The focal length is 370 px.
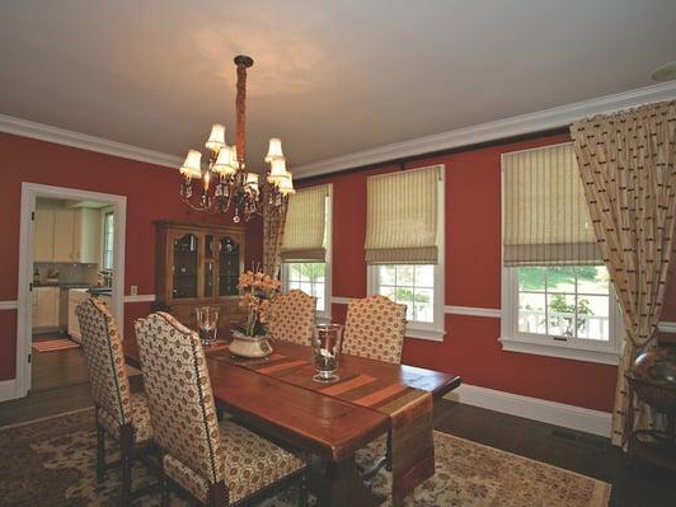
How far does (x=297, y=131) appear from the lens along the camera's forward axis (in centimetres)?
370

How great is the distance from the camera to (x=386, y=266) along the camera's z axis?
4.33 metres

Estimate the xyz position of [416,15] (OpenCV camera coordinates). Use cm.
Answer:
(41, -126, 200)

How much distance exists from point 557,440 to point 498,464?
712 millimetres

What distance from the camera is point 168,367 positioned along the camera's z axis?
144cm

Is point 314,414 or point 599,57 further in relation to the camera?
point 599,57

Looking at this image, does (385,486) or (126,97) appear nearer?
(385,486)

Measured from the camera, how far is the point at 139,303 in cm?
433

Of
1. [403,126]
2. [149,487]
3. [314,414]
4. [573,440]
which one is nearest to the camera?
[314,414]

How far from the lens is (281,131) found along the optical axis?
146 inches

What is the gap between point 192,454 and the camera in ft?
4.75

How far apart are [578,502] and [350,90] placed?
9.85 feet

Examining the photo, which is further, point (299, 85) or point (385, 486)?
point (299, 85)

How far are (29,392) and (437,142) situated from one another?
4753 mm

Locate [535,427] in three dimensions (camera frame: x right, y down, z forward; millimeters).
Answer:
(1621, 1431, 3131)

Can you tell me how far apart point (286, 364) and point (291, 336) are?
994 millimetres

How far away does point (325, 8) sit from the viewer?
1.94m

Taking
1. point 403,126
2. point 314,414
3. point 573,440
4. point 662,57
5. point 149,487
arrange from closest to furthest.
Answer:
point 314,414, point 149,487, point 662,57, point 573,440, point 403,126

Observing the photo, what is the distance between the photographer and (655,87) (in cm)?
275

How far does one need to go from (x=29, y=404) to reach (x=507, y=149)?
498 cm

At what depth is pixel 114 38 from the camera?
216cm

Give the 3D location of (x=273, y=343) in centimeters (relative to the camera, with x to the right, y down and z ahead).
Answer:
(-46, 65, 268)

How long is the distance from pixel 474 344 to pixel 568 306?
870 mm
